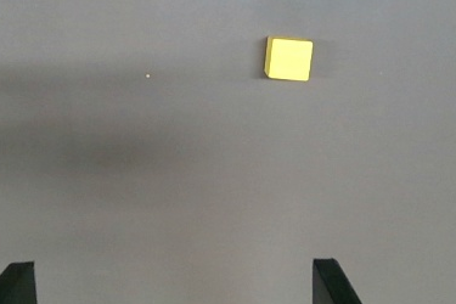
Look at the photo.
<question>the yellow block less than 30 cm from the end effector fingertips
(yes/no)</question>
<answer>No.</answer>
